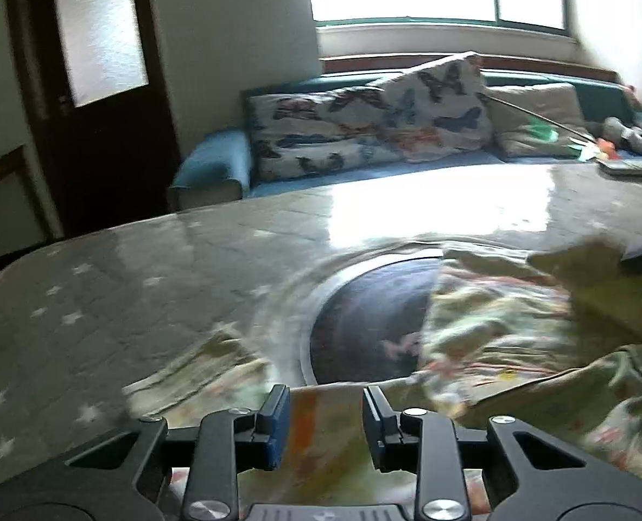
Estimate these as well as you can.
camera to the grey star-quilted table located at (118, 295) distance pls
38 cm, roughly.
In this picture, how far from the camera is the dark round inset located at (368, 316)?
The dark round inset located at (368, 316) sits about 31 cm away.
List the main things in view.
A black gripper, a printed cloth, a grey star-patterned table, a blue sofa, cushions, a dark door and a window are in view.
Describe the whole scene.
A black two-fingered gripper is held over a grey, star-patterned table with a dark round area and a crumpled, multicoloured printed cloth on it. Behind the table is a blue sofa with patterned cushions beneath a window. A dark door with a pale glass panel stands at the left.
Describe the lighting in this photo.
Bright daylight comes from the window and makes a strong glare on the tabletop, while the door area is darker.
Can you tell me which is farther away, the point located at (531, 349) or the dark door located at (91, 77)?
It would be the dark door.
